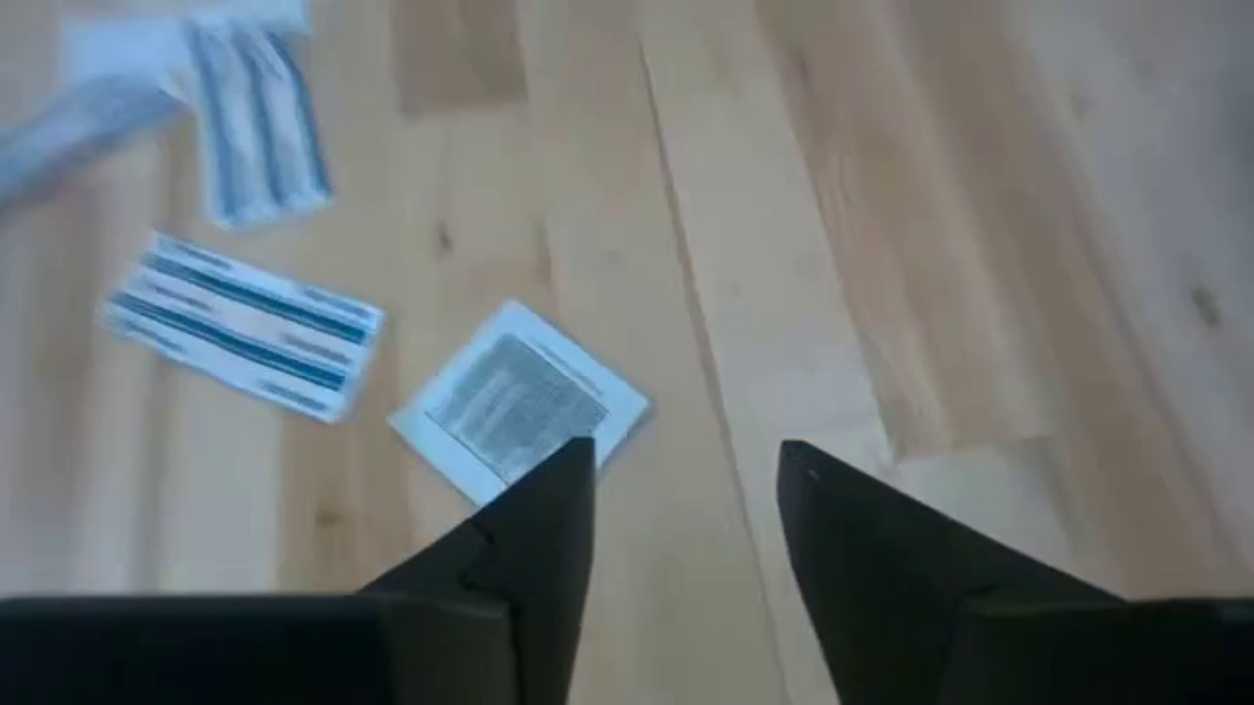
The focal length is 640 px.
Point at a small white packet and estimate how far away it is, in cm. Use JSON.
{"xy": [524, 394], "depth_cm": 18.2}
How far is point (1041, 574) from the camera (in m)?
0.062
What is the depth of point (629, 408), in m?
0.179
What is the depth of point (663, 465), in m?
0.175
